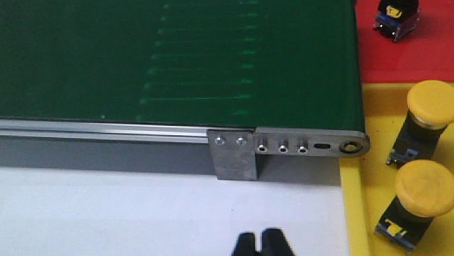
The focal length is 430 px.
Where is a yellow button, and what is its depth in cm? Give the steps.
Location: (426, 186)
Edge pixels: (427, 160), (427, 217)
Apparent span = 217 - 160 = 57 px
True span ≈ 3.7 cm
Depth = focal length × true span / apparent span = 430 × 3.7 / 57 = 27.9 cm
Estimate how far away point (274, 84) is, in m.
0.318
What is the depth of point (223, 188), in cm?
35.4
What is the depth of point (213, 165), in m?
0.365
